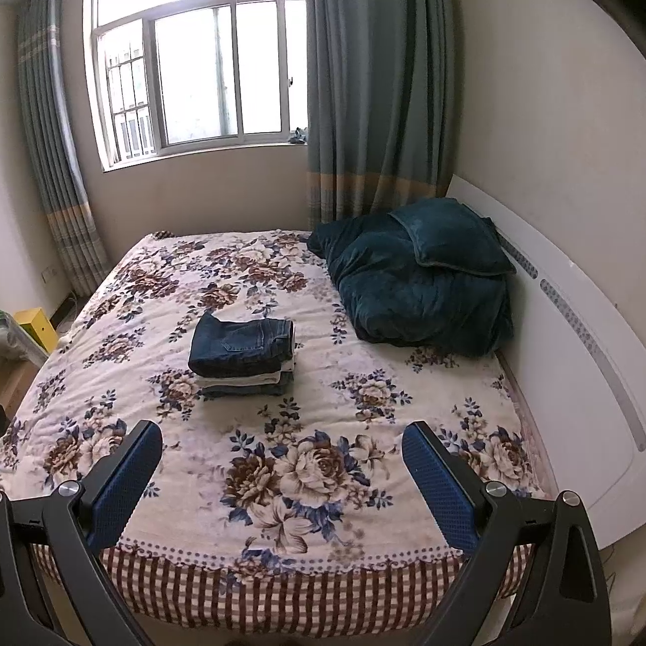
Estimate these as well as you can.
Depth comparison of the jeans at (226, 348) and the floral blanket at (284, 512): the farther is the jeans.
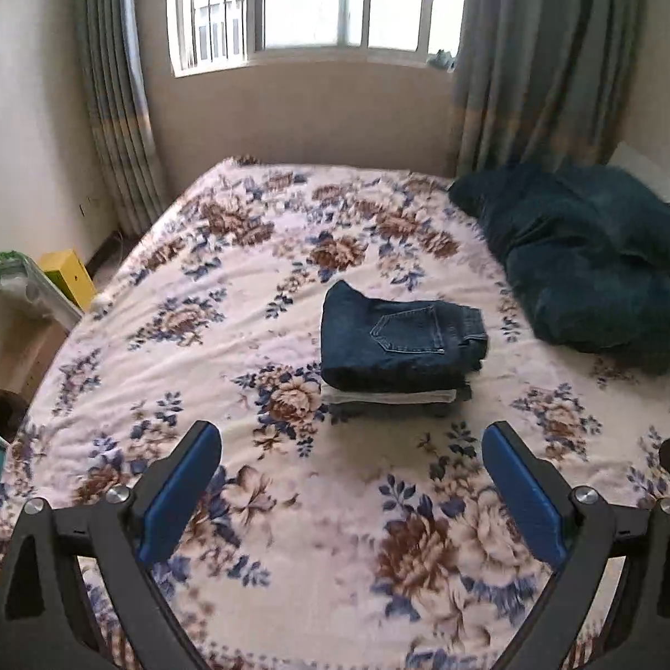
Depth comparison of the floral blanket at (339, 541) and the dark teal cloth at (600, 261): the farther is the dark teal cloth.
